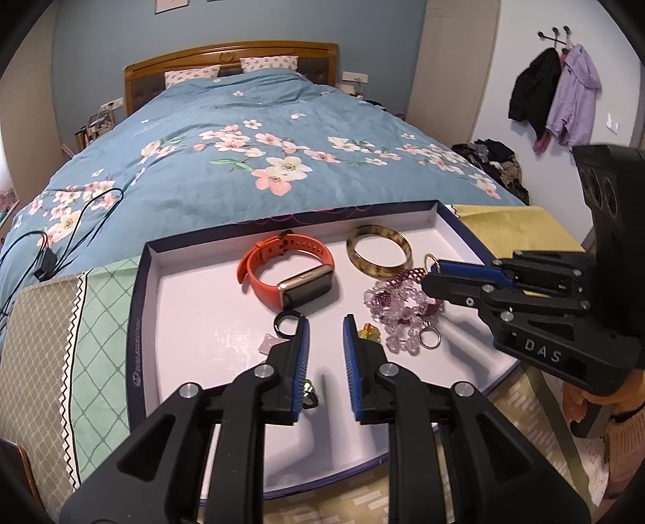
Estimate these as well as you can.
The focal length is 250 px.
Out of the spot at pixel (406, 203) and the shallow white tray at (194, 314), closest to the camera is the shallow white tray at (194, 314).
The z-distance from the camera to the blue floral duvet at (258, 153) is 48.8 centimetres.
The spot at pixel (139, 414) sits 8.5 centimetres from the camera.
